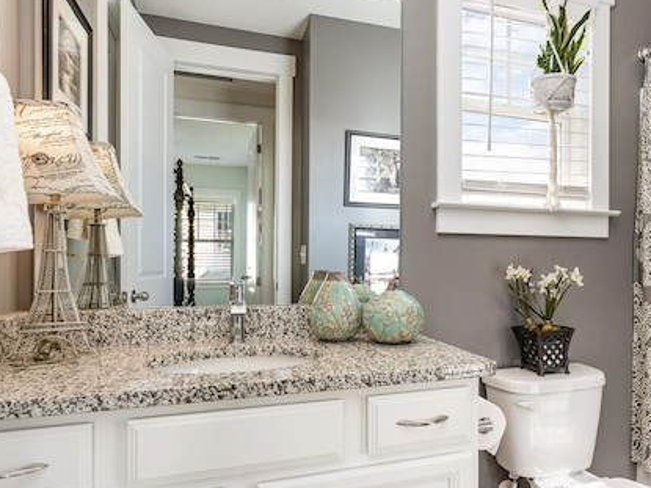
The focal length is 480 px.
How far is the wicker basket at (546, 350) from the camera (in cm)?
168.8
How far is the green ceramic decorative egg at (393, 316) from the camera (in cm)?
137.0
